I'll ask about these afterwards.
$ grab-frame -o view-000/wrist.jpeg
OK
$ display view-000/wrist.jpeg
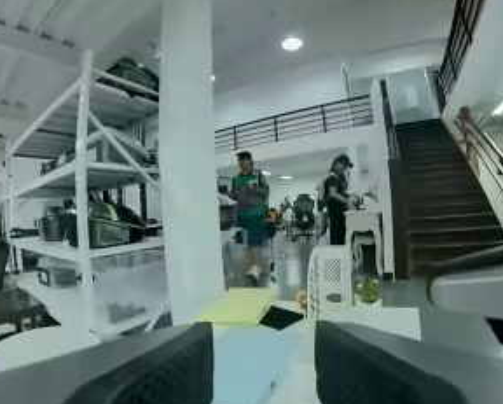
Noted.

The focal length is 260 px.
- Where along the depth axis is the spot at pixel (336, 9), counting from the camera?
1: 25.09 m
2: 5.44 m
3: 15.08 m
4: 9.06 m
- 2
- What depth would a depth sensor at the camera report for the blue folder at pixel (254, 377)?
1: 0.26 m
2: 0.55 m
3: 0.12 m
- 2
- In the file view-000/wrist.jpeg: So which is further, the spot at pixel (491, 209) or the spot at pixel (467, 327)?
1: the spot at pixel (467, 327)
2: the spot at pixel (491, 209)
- 2
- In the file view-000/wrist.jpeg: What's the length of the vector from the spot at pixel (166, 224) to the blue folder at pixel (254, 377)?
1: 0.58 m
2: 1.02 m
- 2
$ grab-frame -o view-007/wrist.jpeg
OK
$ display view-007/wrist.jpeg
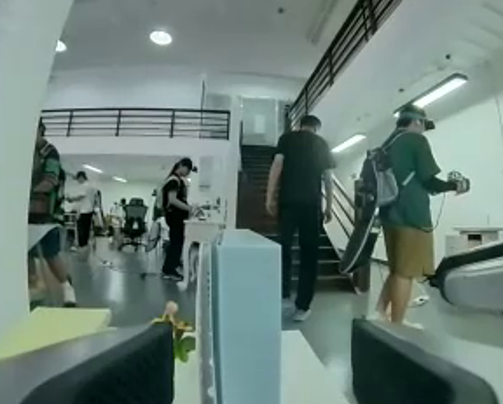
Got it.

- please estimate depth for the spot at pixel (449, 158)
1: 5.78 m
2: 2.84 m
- 2
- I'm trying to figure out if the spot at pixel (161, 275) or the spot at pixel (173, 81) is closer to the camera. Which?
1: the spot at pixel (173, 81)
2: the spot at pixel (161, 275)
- 2
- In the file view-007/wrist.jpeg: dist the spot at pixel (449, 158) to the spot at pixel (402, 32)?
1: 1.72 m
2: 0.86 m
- 1
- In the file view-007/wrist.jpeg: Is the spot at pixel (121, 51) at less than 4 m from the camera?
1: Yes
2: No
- 2
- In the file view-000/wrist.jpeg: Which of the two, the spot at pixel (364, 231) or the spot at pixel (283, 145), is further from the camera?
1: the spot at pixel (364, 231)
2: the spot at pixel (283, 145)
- 2
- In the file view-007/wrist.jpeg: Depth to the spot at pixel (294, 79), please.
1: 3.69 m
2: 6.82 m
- 2
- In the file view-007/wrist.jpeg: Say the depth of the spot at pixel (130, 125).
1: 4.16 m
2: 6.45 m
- 2
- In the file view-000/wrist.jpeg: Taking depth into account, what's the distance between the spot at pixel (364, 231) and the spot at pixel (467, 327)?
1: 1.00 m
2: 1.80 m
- 2
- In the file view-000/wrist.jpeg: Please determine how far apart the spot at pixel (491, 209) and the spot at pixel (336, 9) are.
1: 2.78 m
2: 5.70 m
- 2
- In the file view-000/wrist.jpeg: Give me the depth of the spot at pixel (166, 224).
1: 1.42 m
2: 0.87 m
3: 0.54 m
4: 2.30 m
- 1
